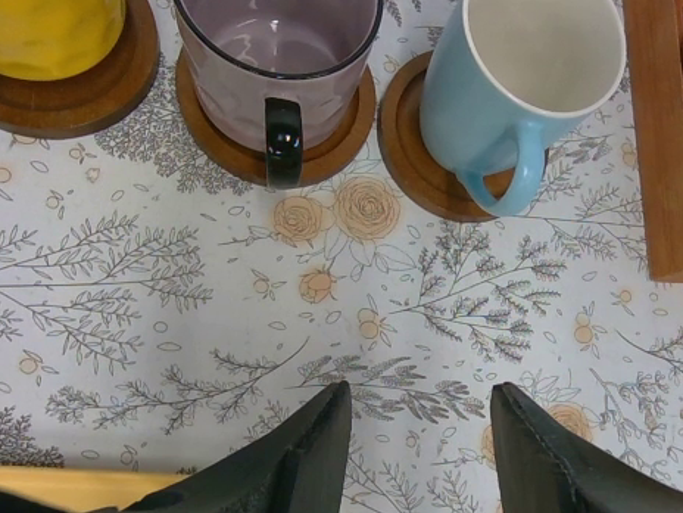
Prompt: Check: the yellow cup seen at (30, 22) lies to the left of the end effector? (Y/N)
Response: Y

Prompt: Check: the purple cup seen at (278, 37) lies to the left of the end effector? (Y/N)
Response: Y

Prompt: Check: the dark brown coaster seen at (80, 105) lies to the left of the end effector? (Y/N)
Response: Y

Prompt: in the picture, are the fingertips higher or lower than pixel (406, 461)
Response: higher

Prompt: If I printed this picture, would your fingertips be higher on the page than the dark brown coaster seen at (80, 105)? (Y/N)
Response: N

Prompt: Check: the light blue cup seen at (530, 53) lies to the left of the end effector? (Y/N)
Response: N

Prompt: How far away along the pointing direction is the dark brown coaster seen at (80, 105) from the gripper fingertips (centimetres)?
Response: ~18.9 cm

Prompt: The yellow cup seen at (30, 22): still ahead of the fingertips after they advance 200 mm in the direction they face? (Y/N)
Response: N

